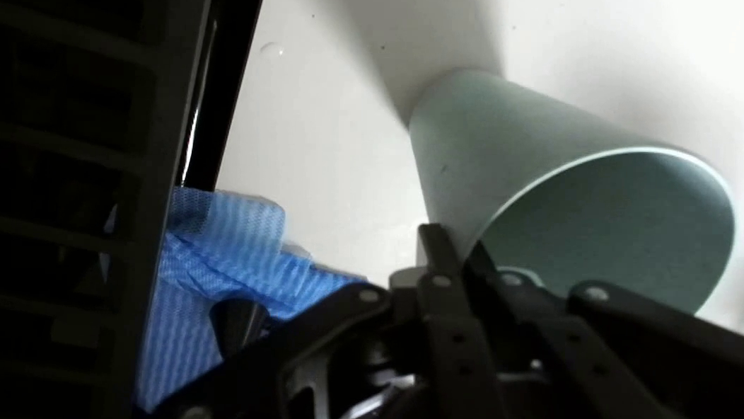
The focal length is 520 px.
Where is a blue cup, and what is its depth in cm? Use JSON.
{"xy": [520, 141], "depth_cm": 16.5}
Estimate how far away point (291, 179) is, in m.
0.274
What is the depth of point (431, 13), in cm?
23.9
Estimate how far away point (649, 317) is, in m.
0.110
